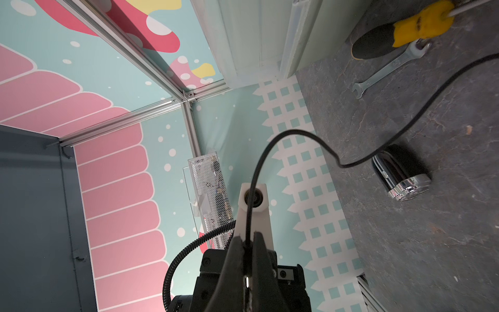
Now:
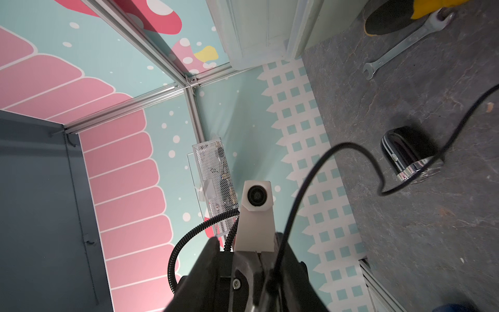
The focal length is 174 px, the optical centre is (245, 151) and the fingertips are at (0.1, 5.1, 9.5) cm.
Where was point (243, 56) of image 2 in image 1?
[237, 75]
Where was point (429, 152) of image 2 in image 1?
[418, 170]
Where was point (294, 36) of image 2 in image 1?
[286, 58]
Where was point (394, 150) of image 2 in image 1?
[384, 168]
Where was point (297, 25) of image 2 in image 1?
[288, 49]
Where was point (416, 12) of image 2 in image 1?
[396, 41]
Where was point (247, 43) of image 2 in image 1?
[241, 63]
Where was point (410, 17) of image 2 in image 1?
[392, 45]
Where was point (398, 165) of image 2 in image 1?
[389, 182]
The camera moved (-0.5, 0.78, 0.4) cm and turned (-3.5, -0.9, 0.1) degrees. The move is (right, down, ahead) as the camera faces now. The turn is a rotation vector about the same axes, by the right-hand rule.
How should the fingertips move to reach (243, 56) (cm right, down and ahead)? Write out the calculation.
In image 1: (237, 75)
Lens distortion: small
Without the rotation = (237, 75) rotated by (3.5, 0.9, -0.1) degrees = (239, 62)
Disparity in y = 62 - 56 = 6 px, too small to triangulate
Depth: about 28.0 cm
Right of the camera: about -0.4 cm
Down from the camera: about -14.2 cm
From the fingertips = (right, down, depth) - fingertips = (-0.4, -14.2, 28.0) - (0.1, 5.1, 9.5) = (-0.5, -19.3, 18.5) cm
Between the fingers? no
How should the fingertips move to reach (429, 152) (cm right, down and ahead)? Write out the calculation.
In image 1: (418, 170)
Lens distortion: small
Without the rotation = (418, 170) rotated by (3.5, 0.9, -0.1) degrees = (423, 159)
Disparity in y = 159 - 152 = 7 px, too small to triangulate
Depth: about 21.4 cm
Right of the camera = (x - centre x) * depth / focal length = (429 - 245) * 21.4 / 174 = 22.6 cm
Down from the camera = (y - centre y) * depth / focal length = (152 - 151) * 21.4 / 174 = 0.1 cm
From the fingertips = (right, down, depth) - fingertips = (22.6, 0.1, 21.4) - (0.1, 5.1, 9.5) = (22.5, -5.0, 11.9) cm
Between the fingers? no
